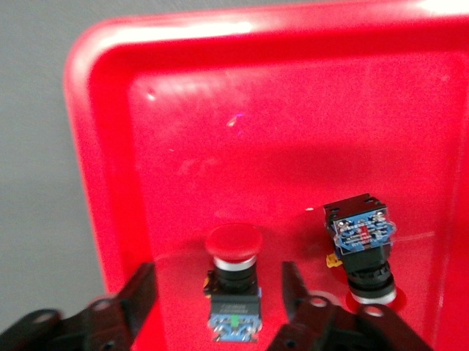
the red tray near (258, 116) offset from the jaw tips along pointing direction = 0.024m.
up/down move to align with the red-capped button (tool frame) = 0.016m up.
fingertip plane to the red-capped button = 0.029m.
wrist-cam fingertip alignment to the red tray = 0.024m right, 0.100m up.
